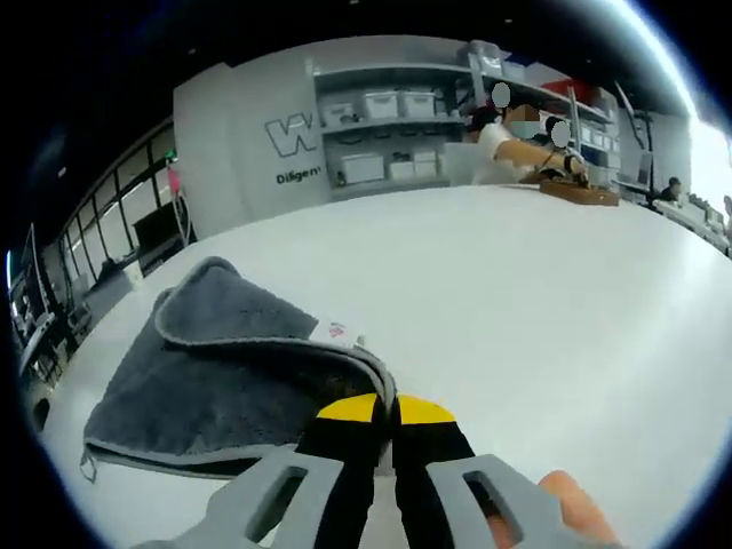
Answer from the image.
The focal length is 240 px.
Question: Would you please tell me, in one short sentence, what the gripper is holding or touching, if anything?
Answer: The gripper is holding the edge of a dark grey towel.

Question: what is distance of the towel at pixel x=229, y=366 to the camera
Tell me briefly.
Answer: Along the camera's viewing axis, the towel at pixel x=229, y=366 is 16.3 cm out.

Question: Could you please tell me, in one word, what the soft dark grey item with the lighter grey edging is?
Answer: Towel

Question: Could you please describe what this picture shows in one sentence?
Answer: A gripper with yellow-marked tips is at the edge of a folded grey cloth on a white table, with shelves of bins and people in the background.

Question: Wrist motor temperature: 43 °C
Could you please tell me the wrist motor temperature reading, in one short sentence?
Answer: The wrist motor temperature is 43 °C.

